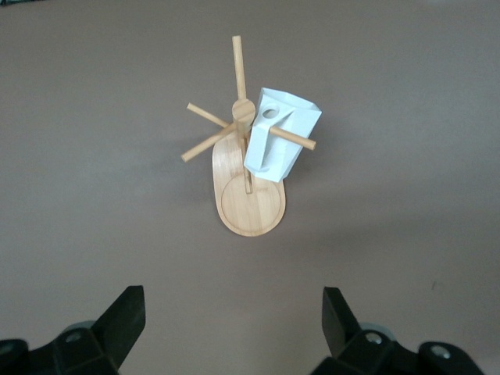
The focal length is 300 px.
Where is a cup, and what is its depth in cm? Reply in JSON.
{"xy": [278, 148], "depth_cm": 37.8}
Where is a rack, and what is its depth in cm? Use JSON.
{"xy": [250, 209], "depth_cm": 60.7}
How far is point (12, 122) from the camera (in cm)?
59.6
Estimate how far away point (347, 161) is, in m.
0.618
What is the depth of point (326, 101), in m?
0.612
